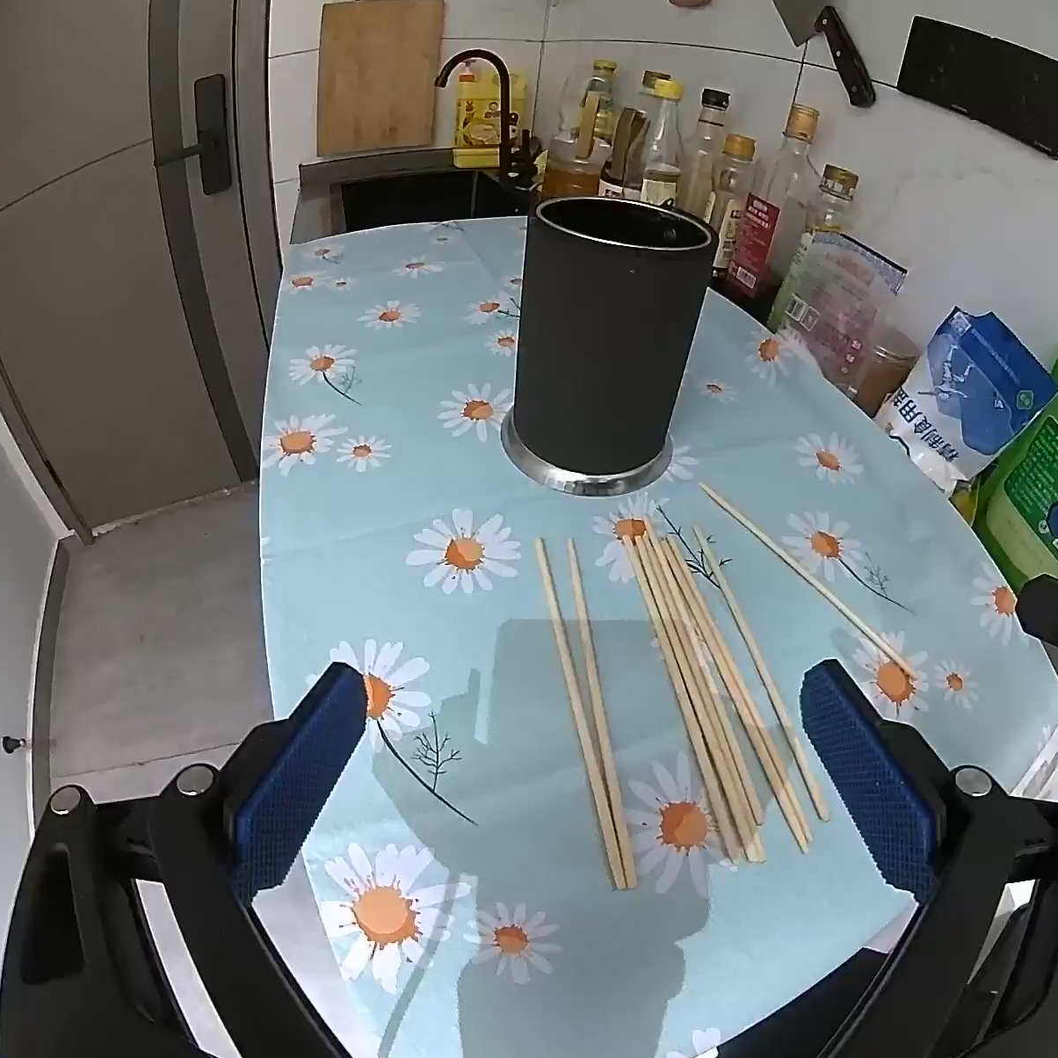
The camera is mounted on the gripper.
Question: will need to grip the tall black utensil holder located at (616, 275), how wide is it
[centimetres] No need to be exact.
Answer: About 10 cm.

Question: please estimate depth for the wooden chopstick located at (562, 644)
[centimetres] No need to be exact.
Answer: About 27 cm.

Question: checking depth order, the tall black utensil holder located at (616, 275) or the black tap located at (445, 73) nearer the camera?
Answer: The tall black utensil holder.

